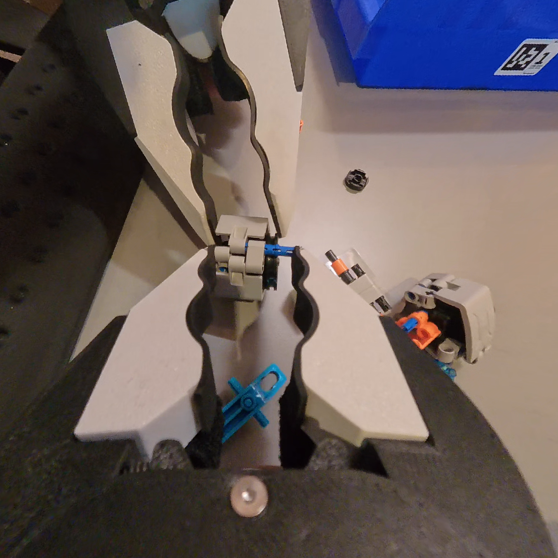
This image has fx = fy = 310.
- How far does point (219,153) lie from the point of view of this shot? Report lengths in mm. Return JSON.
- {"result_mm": 221}
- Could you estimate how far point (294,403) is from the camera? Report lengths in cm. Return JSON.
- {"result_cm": 16.9}
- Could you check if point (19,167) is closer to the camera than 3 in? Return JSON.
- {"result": false}
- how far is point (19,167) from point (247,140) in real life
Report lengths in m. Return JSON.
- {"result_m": 0.145}
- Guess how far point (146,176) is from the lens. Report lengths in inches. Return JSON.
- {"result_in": 8.0}
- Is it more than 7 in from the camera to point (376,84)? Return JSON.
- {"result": true}
